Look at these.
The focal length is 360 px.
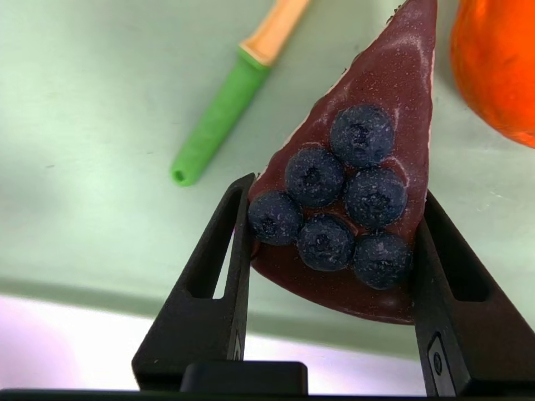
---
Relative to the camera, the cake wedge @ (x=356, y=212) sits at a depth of 4.1 inches.
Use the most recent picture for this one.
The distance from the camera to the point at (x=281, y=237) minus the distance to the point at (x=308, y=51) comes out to -2.0 inches.
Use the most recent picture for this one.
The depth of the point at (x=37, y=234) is 9.3 inches.
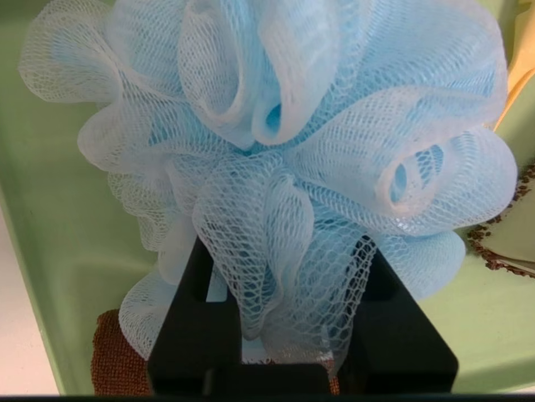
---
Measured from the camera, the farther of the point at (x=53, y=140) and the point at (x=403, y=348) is the point at (x=53, y=140).
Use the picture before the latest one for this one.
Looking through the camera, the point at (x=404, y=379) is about 7.5 inches away.
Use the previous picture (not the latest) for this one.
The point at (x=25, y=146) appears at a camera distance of 8.7 inches.
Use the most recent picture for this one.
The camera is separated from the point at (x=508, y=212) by 7.3 inches.
